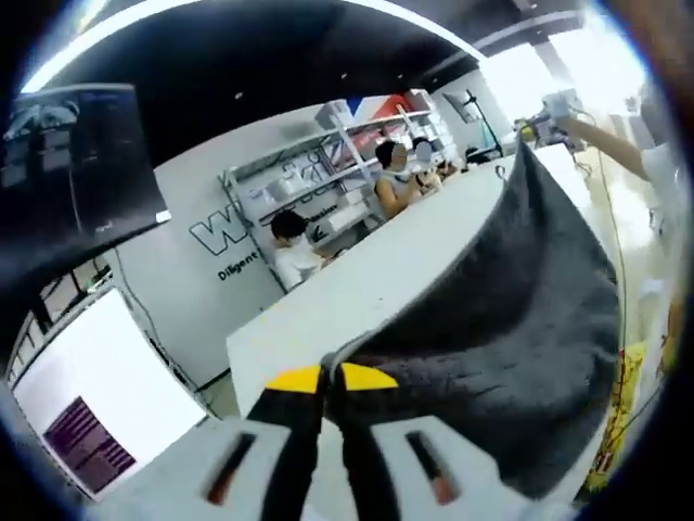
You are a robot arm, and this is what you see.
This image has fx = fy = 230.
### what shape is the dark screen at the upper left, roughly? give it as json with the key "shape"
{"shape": "rectangle"}

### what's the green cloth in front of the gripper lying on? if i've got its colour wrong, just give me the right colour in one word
grey

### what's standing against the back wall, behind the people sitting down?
white shelves with boxes on them

### What's the camera depth reading for the spot at <247, 230>, in cm? A rough figure will do.
284 cm.

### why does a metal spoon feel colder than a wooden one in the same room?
metal conducts heat away from your hand faster than wood does.

### Tell me the distance between the camera and the white table near <358, 293>. Give it in cm. A rough figure will do.
74 cm.

